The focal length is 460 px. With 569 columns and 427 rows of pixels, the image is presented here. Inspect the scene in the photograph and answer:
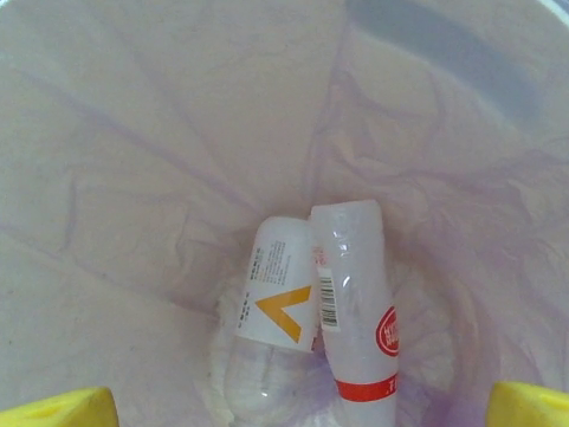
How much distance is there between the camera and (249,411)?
377 millimetres

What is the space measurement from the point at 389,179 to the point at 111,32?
17.5cm

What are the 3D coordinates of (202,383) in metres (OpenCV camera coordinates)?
(-0.070, 0.146, 0.391)

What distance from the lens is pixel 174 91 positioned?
0.783 feet

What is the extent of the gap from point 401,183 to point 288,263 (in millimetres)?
113

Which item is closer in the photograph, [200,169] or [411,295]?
[200,169]

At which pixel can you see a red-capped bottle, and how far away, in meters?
(357, 340), 0.324 meters

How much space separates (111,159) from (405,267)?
0.846ft

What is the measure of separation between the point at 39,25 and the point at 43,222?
0.322ft

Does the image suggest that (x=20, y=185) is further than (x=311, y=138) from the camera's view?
No

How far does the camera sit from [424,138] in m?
0.234

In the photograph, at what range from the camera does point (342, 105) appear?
23.5 cm

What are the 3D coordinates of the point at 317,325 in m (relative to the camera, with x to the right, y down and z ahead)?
(0.026, 0.087, 0.352)

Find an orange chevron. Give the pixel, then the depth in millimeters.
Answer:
[291, 322], 343 millimeters

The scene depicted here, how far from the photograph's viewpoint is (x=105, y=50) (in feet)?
0.676

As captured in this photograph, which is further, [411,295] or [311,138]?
[411,295]

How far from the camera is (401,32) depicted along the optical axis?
0.591 feet

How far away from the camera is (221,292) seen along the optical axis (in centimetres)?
43.4

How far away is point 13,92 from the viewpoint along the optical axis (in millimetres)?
197

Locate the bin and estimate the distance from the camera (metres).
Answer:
[96, 185], 0.257 metres
